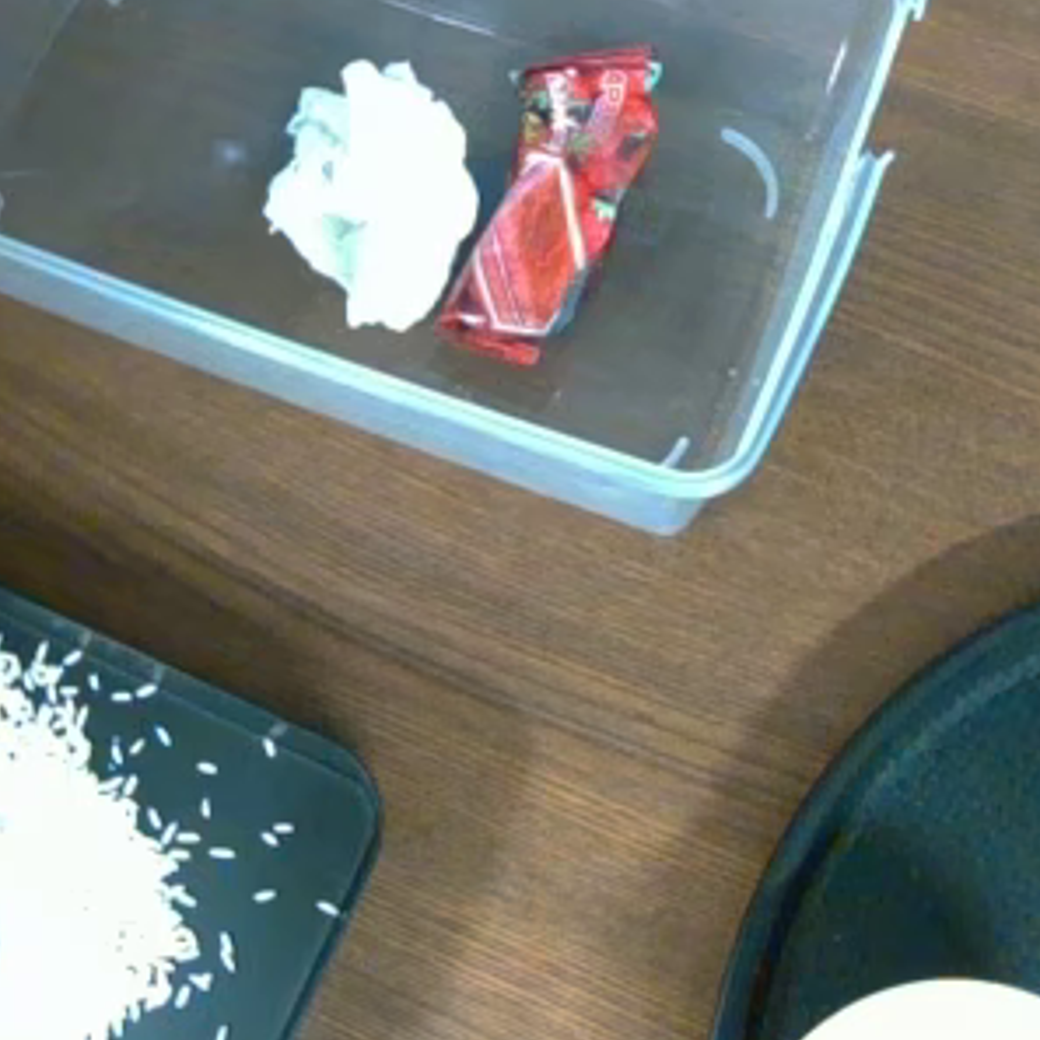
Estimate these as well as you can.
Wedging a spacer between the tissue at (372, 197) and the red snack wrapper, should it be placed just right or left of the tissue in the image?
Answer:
Right
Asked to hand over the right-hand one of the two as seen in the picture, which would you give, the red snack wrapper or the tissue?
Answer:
The red snack wrapper
